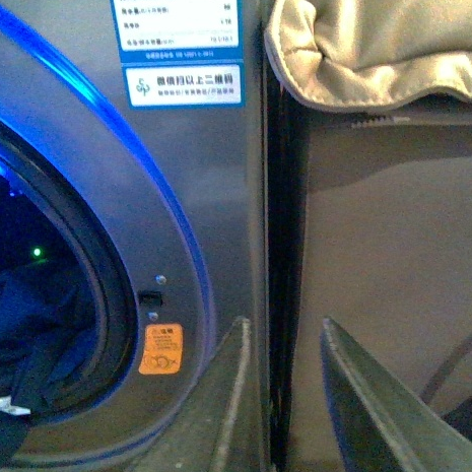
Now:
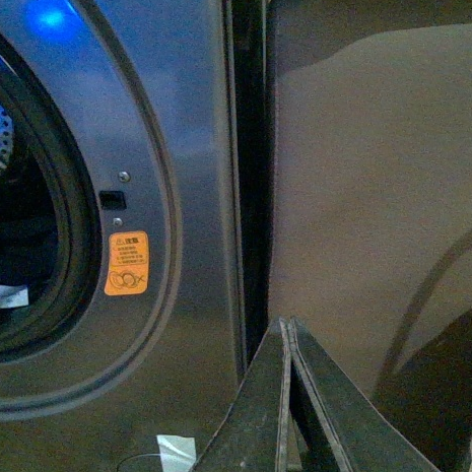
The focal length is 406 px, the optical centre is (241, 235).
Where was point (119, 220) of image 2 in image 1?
[155, 315]
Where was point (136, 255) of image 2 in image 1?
[170, 342]
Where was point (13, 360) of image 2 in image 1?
[49, 423]
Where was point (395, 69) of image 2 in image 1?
[420, 191]
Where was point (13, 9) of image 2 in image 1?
[65, 146]
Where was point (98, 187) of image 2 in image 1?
[137, 288]
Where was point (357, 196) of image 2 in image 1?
[381, 294]
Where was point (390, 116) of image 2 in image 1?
[414, 229]
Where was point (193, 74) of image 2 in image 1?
[231, 202]
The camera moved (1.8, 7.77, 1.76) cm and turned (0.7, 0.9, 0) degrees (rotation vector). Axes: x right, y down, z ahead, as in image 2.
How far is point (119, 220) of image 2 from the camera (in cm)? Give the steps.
Same point in image 1: (155, 315)
Lens distortion: small
Corrected for the turn = (155, 315) rotated by (-0.7, -0.9, 0) degrees = (148, 320)
Shift in y = 320 - 220 = 100 px
Pixels from centre = 320 - 235 = 85 px
Depth = (focal length * move down - pixels from centre * move ahead) / shift = (406 * 7.77 - 85 * 1.76) / 100 = (3154.62 - 149.6) / 100 = 3005.02 / 100 = 30.1 cm
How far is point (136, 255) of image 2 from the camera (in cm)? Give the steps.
Same point in image 1: (170, 342)
Lens distortion: small
Corrected for the turn = (170, 342) rotated by (-0.7, -0.9, 0) degrees = (163, 348)
Shift in y = 348 - 255 = 93 px
Pixels from centre = 348 - 235 = 113 px
Depth = (focal length * move down - pixels from centre * move ahead) / shift = (406 * 7.77 - 113 * 1.76) / 93 = (3154.62 - 198.88) / 93 = 2955.74 / 93 = 31.8 cm
